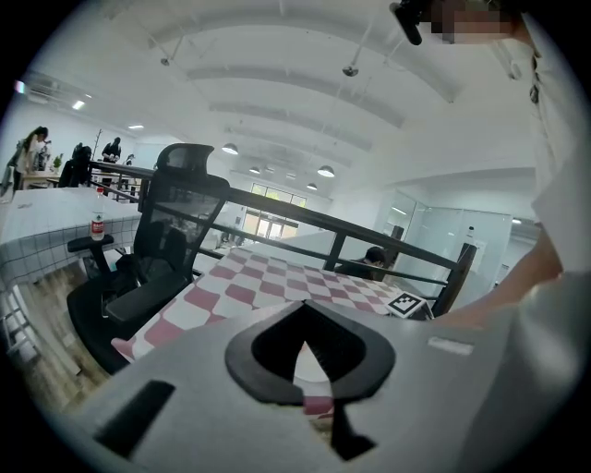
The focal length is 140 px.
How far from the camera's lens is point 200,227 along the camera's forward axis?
1.774 feet

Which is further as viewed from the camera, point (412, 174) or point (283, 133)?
point (283, 133)

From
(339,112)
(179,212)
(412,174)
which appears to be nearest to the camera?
(179,212)

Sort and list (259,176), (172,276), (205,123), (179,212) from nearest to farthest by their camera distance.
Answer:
(172,276) → (179,212) → (205,123) → (259,176)

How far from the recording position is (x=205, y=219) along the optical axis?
1.790 feet

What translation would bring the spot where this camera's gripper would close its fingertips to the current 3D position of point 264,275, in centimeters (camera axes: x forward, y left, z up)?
(43.7, 14.8, -10.9)

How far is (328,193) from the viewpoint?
20.699ft

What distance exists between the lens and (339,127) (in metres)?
3.462

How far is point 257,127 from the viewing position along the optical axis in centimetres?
415.8

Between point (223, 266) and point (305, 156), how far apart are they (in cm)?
591.5

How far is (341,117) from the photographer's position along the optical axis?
3052mm

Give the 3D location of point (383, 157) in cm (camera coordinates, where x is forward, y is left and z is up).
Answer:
(326.2, -237.3, 220.0)

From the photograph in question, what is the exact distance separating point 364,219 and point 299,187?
11.447ft

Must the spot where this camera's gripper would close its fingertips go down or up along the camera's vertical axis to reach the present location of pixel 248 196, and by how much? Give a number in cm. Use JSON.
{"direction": "up", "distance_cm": 27.7}

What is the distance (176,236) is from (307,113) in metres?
4.518

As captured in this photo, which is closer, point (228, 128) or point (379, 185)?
point (379, 185)

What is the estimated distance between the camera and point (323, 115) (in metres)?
3.177

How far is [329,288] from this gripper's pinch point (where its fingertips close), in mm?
536

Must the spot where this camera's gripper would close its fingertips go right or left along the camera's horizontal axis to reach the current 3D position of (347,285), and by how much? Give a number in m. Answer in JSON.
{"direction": "right", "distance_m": 0.245}

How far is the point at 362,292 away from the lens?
642 mm

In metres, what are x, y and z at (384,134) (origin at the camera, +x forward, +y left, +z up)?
(3.007, -2.374, 2.820)

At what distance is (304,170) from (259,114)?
120.41 inches

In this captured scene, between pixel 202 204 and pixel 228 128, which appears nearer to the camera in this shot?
pixel 202 204

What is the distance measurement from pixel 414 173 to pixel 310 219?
2.819m

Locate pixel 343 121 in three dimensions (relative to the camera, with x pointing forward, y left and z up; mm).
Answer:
(3171, -1234, 3209)

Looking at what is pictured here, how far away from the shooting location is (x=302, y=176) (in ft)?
20.184

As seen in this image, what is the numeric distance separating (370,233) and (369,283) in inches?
12.33
